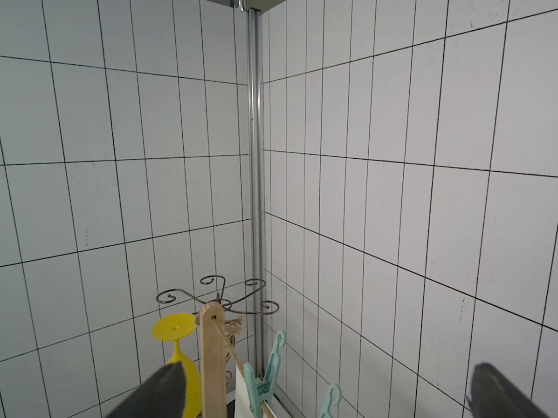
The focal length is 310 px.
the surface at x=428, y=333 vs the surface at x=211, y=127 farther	surface at x=211, y=127
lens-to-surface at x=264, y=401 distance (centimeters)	29.9
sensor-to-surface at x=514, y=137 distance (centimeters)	32.1
